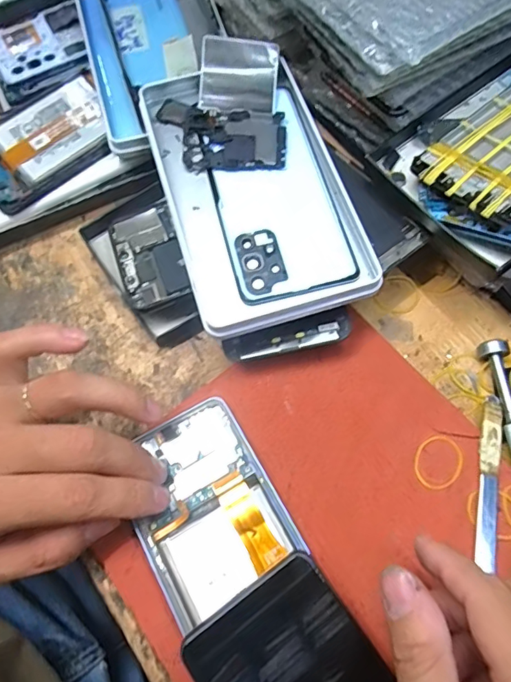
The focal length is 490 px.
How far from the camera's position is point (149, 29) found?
36.4 centimetres

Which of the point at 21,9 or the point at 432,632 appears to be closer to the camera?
the point at 432,632

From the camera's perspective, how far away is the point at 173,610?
24.5 cm

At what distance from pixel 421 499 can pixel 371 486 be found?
0.027m

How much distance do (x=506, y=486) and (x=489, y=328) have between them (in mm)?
95

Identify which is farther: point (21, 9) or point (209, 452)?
point (21, 9)

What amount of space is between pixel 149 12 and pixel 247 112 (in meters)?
0.141

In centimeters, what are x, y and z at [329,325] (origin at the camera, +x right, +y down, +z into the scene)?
(4.2, -0.9, 27.7)

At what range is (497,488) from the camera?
0.262 meters

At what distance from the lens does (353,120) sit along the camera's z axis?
0.327m

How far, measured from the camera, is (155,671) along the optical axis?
0.242m

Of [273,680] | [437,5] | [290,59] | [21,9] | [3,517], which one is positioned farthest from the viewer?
[273,680]

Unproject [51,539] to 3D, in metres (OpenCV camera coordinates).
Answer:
(-0.096, 0.093, 0.229)

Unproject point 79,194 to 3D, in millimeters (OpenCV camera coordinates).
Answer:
(-122, -101, 337)

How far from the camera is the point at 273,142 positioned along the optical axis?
305 mm

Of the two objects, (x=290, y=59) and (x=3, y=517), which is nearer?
(x=3, y=517)

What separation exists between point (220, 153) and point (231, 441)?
0.177 meters

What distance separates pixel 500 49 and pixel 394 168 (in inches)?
3.93

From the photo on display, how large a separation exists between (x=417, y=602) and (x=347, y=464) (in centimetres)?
9.0

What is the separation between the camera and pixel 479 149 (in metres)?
0.268

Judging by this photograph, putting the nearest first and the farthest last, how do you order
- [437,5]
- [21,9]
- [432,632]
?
[432,632] < [437,5] < [21,9]

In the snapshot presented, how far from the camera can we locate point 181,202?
29.6cm

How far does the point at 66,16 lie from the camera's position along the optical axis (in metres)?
0.385
